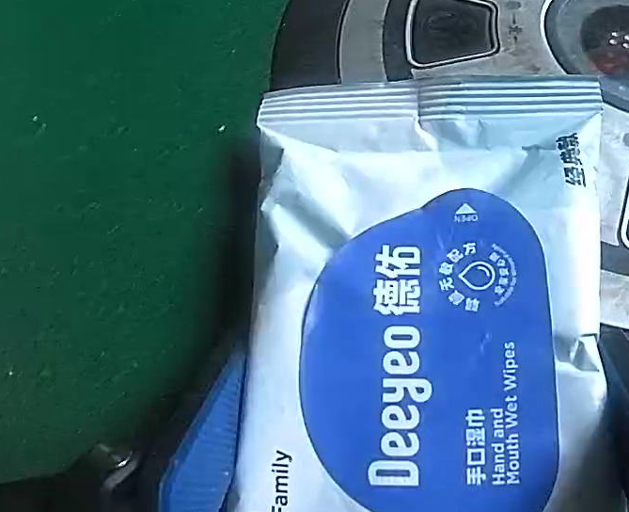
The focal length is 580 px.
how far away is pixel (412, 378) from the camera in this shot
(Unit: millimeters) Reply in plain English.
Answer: The z-distance from the camera to pixel (412, 378) is 100 millimeters.
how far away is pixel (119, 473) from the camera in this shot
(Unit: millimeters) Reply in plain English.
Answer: The z-distance from the camera to pixel (119, 473) is 79 millimeters.
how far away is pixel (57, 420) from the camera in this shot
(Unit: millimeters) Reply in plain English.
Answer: The z-distance from the camera to pixel (57, 420) is 130 millimeters.
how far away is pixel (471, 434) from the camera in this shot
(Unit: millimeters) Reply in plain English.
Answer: The z-distance from the camera to pixel (471, 434) is 93 millimeters.
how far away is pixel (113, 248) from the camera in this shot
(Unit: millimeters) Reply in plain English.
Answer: The z-distance from the camera to pixel (113, 248) is 148 millimeters.
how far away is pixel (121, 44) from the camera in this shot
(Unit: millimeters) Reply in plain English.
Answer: The z-distance from the camera to pixel (121, 44) is 183 millimeters.
